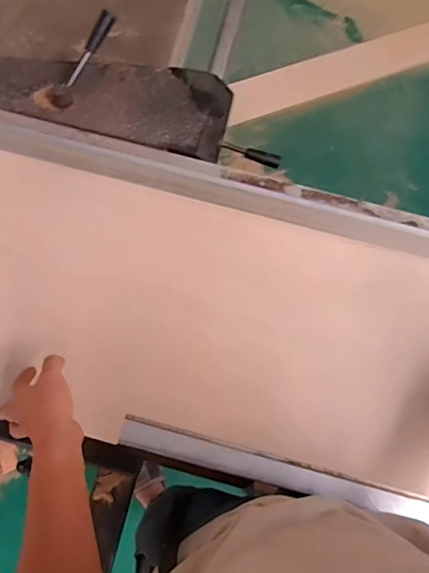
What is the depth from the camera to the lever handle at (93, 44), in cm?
67.5
